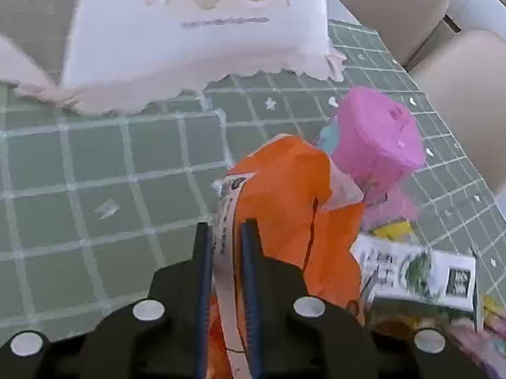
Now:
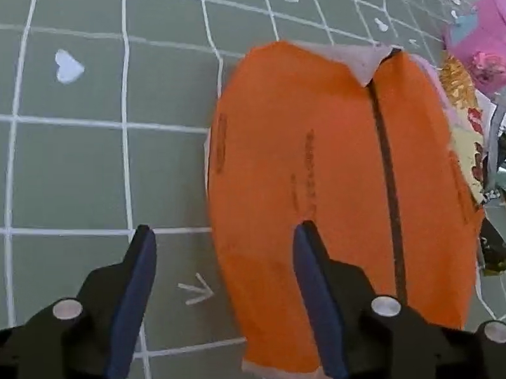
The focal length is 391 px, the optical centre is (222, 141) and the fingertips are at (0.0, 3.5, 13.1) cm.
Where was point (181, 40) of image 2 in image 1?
[5, 316]
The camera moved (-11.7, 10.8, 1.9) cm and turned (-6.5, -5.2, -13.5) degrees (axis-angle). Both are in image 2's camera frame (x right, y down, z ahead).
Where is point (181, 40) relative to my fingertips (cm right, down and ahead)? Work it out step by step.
Same point in image 1: (5, 316)
Lens distortion: too large to triangulate
Estimated depth: about 20.9 cm
Right of the camera = (x - centre x) * depth / focal length = (181 - 222) * 20.9 / 391 = -2.2 cm
Down from the camera = (y - centre y) * depth / focal length = (40 - 141) * 20.9 / 391 = -5.4 cm
Offset = (right, down, depth) - fingertips = (-2.2, -5.4, 20.9) - (0.0, 3.5, 13.1) = (-2.2, -8.9, 7.8) cm
Between the fingers? no
